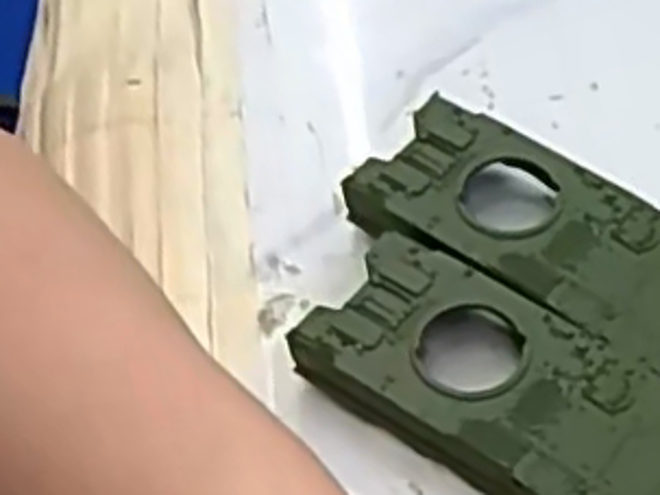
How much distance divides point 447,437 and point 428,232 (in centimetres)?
6.4

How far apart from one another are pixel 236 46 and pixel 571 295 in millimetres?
159

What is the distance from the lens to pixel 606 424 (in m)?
0.299

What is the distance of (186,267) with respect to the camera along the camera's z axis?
1.201ft

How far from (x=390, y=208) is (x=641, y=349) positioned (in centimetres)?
8.1

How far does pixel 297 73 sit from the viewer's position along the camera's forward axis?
417mm

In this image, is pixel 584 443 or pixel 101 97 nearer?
pixel 584 443

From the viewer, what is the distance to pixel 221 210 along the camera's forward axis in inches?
14.70

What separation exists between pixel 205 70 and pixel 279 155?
42 mm

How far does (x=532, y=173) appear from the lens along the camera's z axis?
36.2cm

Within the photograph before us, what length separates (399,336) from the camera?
0.318 m

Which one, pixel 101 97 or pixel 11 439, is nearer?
pixel 11 439

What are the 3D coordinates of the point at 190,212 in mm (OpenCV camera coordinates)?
(-40, -10, 374)

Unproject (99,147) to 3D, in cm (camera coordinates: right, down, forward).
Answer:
(-7.0, -3.0, 40.0)

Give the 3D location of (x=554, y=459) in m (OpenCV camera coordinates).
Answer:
(0.054, 0.050, 0.294)

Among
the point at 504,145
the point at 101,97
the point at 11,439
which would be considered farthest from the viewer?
the point at 101,97

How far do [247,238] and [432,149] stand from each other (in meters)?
0.060

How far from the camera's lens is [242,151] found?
397 mm

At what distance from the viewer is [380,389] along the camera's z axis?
31.1cm

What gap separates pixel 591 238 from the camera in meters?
0.336

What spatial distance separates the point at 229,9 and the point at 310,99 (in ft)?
0.178

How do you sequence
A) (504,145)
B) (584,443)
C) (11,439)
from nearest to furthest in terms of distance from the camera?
(11,439)
(584,443)
(504,145)
